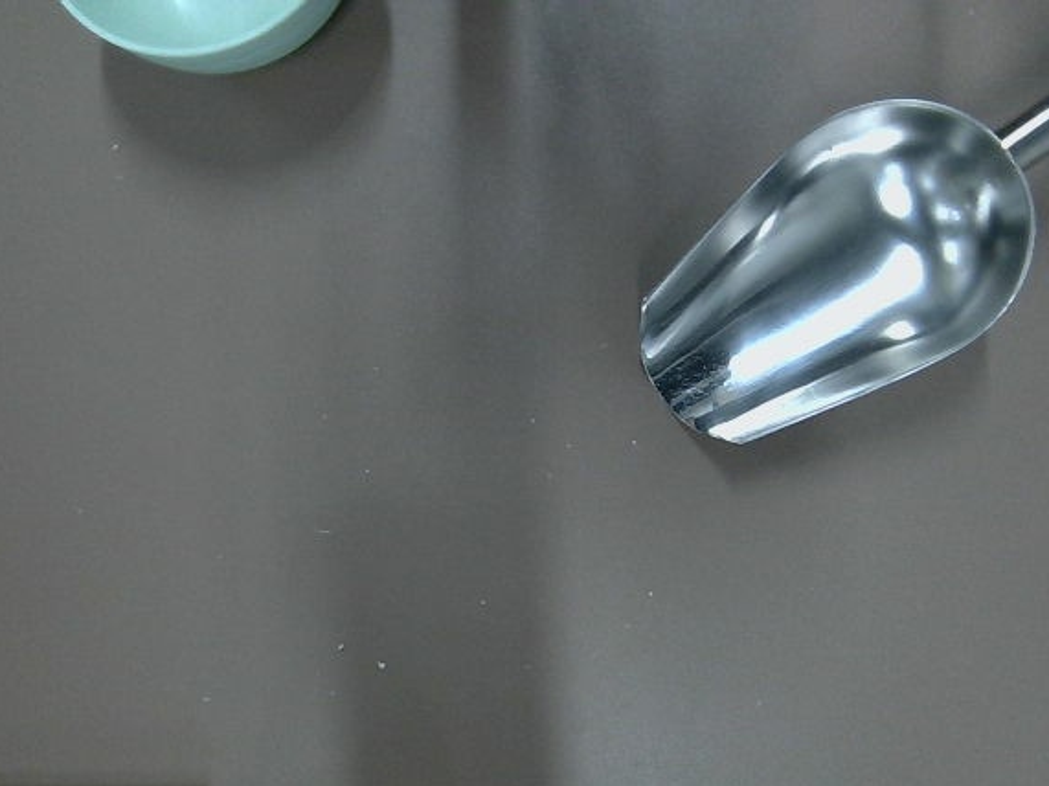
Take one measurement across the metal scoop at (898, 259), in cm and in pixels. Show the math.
True size: about 10.1 cm
Edges: (828, 119), (947, 357)
Size in pixels = sqrt((947 - 828)^2 + (357 - 119)^2) = 266 px
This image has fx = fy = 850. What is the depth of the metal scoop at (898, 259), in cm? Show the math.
Depth = focal length * true size / size in pixels = 850 * 10.1 / 266 = 32.3 cm
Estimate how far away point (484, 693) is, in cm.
36.1
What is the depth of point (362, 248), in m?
0.374
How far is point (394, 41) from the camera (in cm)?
37.7
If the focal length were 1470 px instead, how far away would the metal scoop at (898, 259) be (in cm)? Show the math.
Depth = focal length * true size / size in pixels = 1470 * 10.1 / 266 = 55.8 cm
